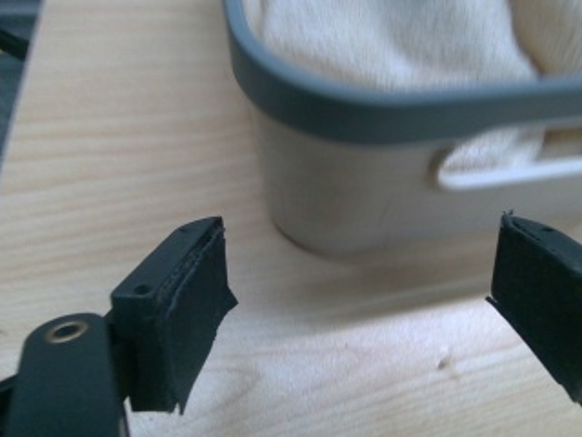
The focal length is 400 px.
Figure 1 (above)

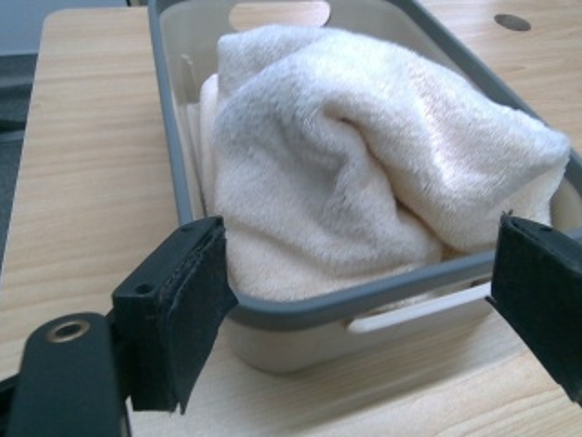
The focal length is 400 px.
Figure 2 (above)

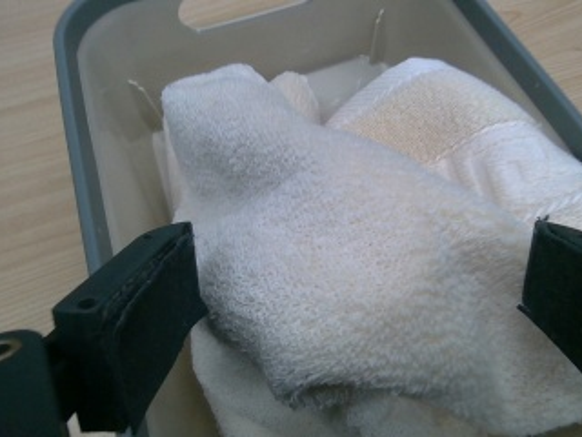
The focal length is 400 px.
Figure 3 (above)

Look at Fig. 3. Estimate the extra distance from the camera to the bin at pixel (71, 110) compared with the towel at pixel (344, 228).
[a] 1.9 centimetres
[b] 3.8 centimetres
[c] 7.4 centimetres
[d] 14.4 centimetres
c
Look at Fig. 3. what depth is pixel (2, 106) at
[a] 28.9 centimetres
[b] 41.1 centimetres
a
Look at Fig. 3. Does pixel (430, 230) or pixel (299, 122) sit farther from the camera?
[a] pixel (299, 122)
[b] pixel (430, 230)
a
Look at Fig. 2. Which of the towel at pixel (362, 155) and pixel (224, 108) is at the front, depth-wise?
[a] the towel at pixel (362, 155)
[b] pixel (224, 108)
a
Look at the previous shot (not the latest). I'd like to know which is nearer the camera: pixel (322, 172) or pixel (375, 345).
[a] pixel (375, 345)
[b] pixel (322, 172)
b
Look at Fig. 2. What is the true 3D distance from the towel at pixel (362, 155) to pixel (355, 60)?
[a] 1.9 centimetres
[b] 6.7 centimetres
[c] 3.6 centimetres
c
